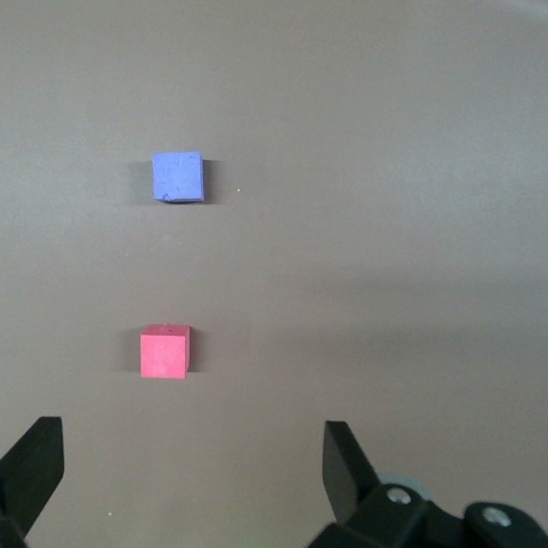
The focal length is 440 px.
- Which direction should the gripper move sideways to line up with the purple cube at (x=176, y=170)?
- Left.
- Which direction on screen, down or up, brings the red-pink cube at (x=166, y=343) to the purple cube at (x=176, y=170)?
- Up.
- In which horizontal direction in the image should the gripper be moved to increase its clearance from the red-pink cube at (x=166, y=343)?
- Right.
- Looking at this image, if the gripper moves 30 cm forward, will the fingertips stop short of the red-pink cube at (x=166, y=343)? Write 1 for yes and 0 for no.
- 1
